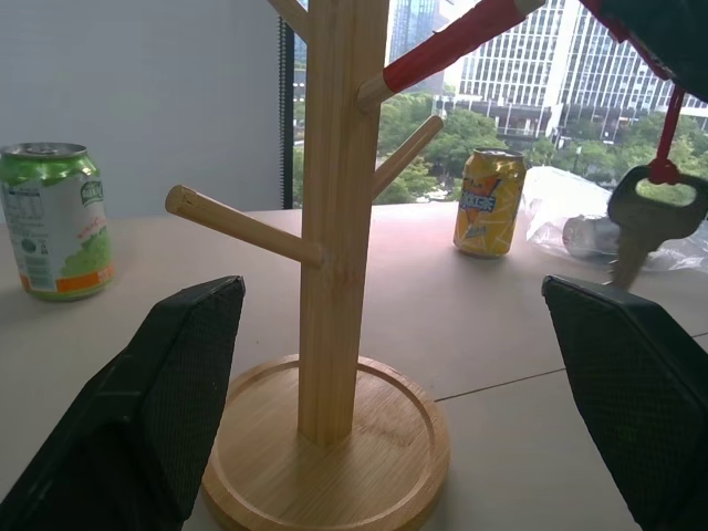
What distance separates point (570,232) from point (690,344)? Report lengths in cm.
Around 49.4 cm
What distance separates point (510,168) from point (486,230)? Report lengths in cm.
Around 7.1 cm
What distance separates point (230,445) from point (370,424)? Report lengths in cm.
Around 7.1 cm
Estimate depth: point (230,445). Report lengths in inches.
Around 8.4 in
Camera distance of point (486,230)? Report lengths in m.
Around 0.480 m
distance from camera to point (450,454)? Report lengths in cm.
Around 23.0 cm
